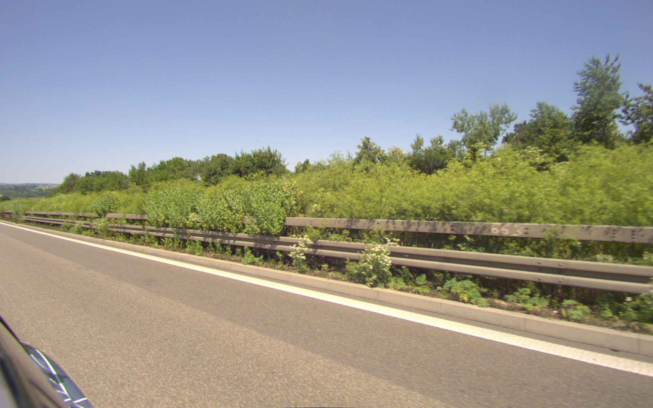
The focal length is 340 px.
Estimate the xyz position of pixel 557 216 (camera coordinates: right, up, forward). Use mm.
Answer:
(3145, -178, 4518)

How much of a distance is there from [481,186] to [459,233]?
759mm

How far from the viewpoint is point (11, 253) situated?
38.4ft

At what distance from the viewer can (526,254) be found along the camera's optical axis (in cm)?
468

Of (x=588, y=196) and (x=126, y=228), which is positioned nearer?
(x=588, y=196)

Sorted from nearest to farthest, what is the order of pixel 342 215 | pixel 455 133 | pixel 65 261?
pixel 342 215
pixel 65 261
pixel 455 133

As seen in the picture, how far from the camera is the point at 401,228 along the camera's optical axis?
6040 millimetres

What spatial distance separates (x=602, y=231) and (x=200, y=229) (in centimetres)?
929

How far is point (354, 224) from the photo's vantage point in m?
6.40

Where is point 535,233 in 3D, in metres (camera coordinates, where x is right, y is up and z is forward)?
(2.85, -0.40, 4.51)

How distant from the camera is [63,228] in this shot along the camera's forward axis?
21.9m

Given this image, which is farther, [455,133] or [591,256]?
[455,133]

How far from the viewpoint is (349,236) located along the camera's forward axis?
6.80m

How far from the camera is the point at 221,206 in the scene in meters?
8.93

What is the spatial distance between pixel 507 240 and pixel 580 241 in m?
0.95

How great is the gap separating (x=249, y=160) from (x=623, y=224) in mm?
49165

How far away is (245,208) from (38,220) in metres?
25.7

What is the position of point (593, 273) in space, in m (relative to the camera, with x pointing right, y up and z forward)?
(3.22, -0.81, 4.02)

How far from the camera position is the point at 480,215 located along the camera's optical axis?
5.07 m

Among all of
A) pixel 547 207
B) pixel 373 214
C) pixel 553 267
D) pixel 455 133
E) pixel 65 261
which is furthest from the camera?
pixel 455 133

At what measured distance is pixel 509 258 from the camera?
4.53 m

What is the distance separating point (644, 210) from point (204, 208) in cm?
881

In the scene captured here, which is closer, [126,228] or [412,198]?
[412,198]
